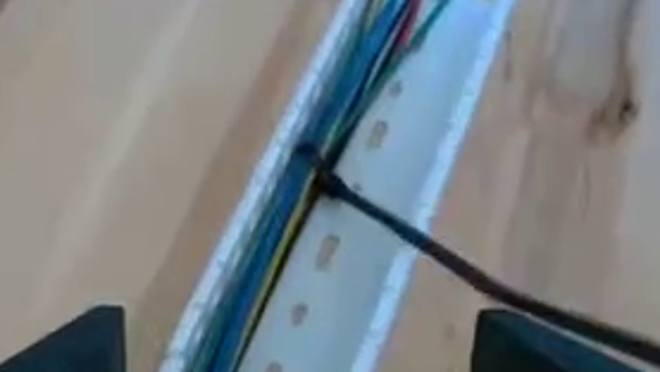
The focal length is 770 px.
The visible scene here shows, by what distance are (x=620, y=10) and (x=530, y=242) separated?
115 millimetres

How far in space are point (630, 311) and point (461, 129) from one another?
8.7 cm

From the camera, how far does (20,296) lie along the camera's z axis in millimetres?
260

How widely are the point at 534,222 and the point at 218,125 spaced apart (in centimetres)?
12.3

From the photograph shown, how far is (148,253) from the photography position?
10.68 inches

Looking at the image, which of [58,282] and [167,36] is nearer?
[58,282]

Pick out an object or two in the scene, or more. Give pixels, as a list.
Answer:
- white perforated strip (382,294)
- black strand (584,332)

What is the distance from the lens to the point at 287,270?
26.9cm

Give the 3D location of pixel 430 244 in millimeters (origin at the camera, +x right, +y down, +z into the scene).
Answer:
(34, 21, 279)

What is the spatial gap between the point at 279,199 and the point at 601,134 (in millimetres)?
129

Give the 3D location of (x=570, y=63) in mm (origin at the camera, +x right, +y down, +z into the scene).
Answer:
(94, -48, 323)

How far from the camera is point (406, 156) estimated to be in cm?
29.6

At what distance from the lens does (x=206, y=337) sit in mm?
248

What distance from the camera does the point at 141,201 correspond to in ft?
0.92

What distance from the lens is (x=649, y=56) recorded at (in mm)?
327

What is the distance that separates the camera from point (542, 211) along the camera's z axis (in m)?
0.29

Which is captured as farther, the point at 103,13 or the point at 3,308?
the point at 103,13

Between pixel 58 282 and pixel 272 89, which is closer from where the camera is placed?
pixel 58 282
